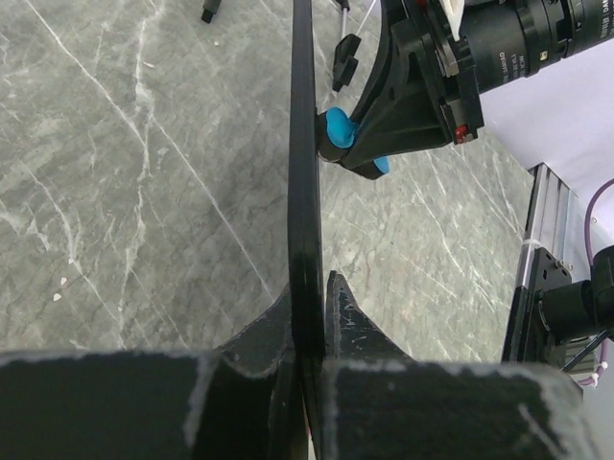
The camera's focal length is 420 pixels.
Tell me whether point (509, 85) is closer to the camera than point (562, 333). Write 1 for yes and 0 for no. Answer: 0
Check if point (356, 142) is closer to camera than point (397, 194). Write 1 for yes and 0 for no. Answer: 1
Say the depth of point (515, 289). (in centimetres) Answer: Roughly 49.3 cm from the viewpoint.
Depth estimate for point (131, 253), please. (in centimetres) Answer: Maybe 29.5 cm.
